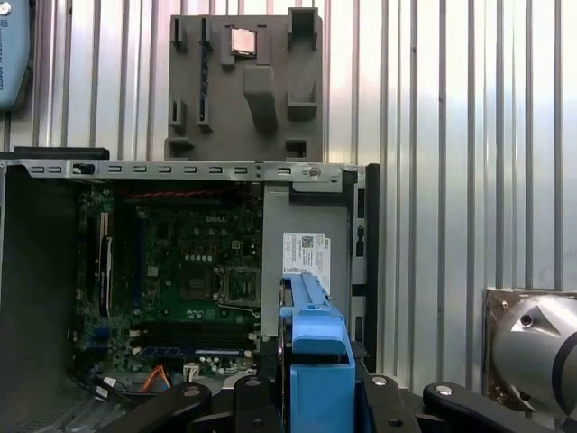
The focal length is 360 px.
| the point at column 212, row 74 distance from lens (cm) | 48 |
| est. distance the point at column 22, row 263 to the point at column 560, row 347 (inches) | 22 |
